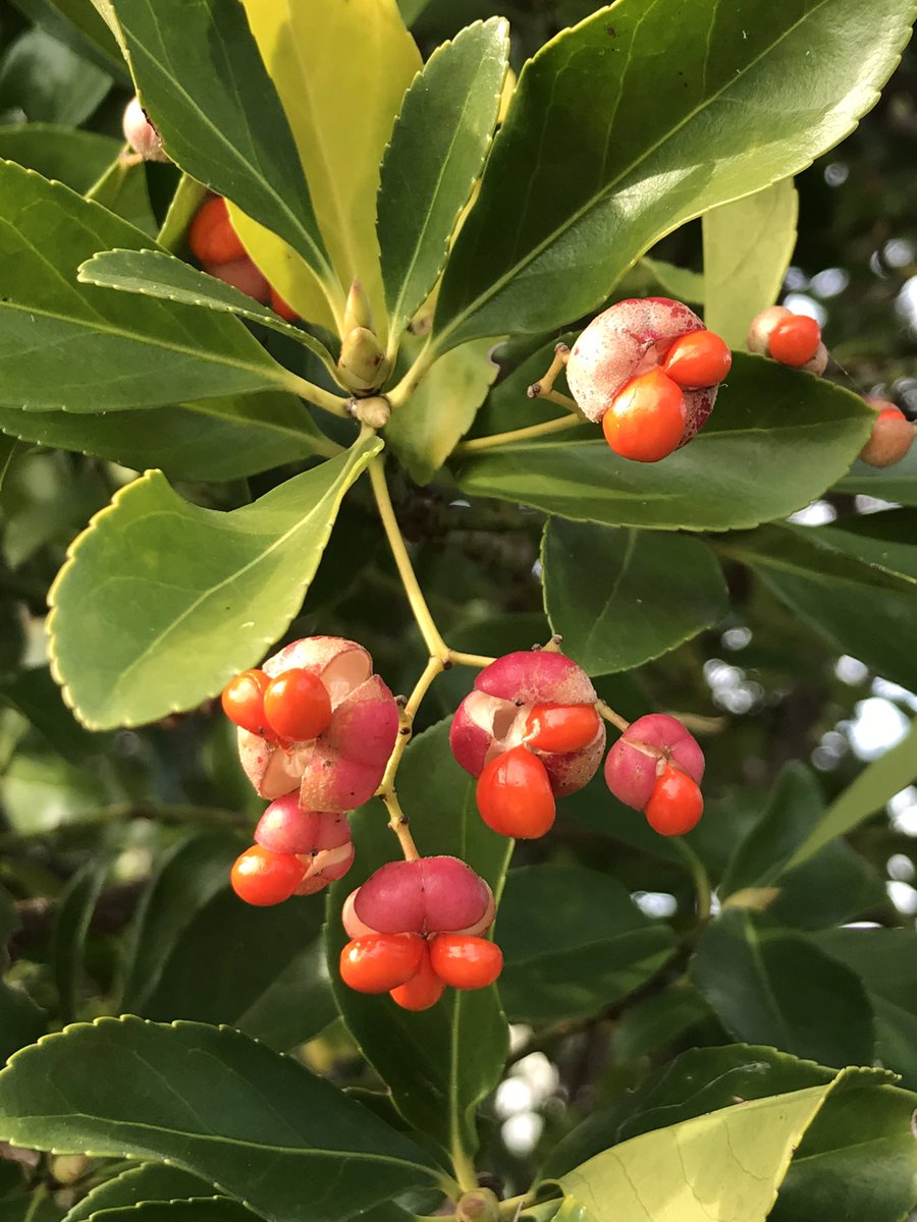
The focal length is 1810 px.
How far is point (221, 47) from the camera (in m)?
0.12
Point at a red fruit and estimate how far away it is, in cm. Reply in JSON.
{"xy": [516, 794], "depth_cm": 10.9}
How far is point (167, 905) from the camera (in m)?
0.18
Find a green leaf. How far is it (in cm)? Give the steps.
Position in the image: (460, 1020)
Edges: (420, 734), (448, 1153)
Apparent size = sqrt((448 - 420)^2 + (1153 - 734)^2) = 420 px
Physical size ≈ 3.2 cm
Distance = focal length * physical size / apparent size = 1810 * 3.2 / 420 = 13.8 cm
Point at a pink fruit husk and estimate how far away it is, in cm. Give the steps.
Position in the image: (343, 738)
Edges: (304, 809), (356, 644)
Apparent size = sqrt((356 - 304)^2 + (809 - 644)^2) = 173 px
Physical size ≈ 1.1 cm
Distance = focal length * physical size / apparent size = 1810 * 1.1 / 173 = 11.5 cm
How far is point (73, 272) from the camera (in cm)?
12.0
